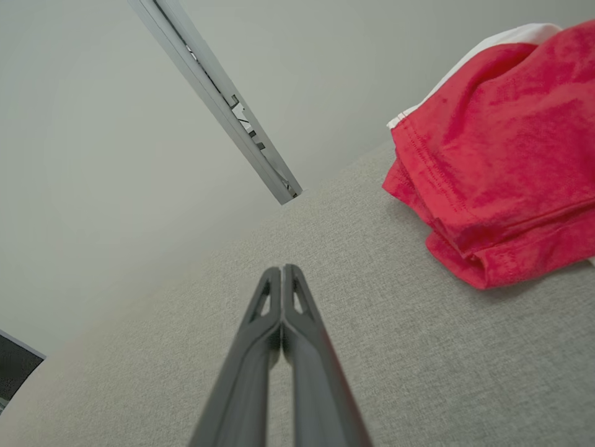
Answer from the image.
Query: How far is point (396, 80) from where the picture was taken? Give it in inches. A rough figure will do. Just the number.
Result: 27
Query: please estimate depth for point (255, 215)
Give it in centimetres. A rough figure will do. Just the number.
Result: 79
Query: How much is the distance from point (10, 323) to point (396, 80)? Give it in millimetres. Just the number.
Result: 1222
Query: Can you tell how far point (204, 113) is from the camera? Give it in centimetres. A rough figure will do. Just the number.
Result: 69
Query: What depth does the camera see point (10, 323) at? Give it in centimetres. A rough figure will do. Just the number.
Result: 81
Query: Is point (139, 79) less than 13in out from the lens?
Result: no
